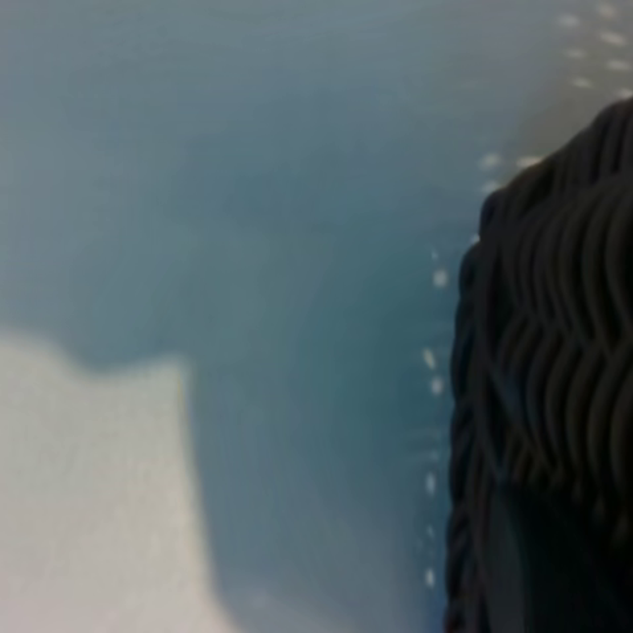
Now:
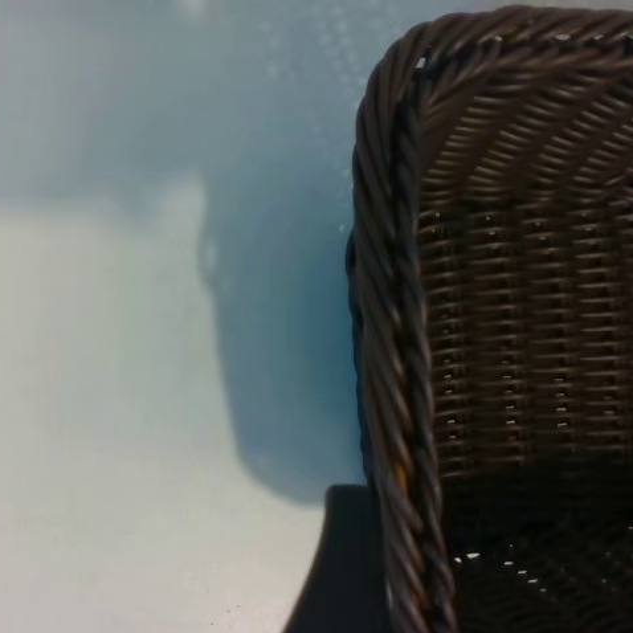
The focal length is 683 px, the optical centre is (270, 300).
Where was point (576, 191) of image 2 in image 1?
out of view
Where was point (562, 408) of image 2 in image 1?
out of view
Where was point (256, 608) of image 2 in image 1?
out of view
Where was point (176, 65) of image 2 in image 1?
out of view
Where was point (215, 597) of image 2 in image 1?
out of view
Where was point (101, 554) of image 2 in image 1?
out of view
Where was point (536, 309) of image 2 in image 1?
out of view
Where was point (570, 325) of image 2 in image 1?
out of view
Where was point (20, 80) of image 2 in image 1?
out of view
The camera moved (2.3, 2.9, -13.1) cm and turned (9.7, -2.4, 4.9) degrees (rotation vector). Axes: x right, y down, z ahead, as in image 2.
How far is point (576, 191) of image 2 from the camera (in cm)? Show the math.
Match in image 1: out of view, so can't triangulate
Depth by eye ≈ 33.2 cm
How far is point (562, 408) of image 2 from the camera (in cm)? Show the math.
Match in image 1: out of view, so can't triangulate
Depth by eye ≈ 33.3 cm
